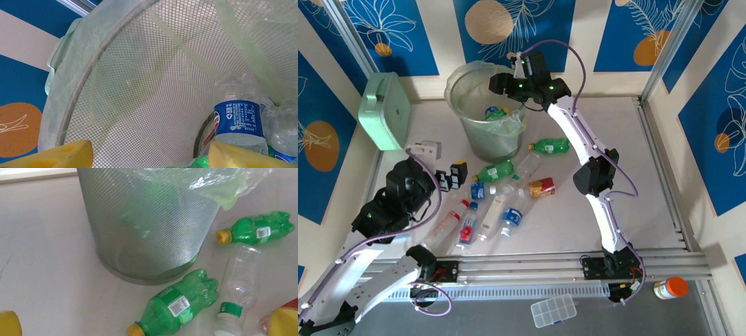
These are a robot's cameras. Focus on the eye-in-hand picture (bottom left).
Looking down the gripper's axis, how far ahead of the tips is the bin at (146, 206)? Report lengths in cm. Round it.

20 cm

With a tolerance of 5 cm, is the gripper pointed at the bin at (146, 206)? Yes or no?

Yes

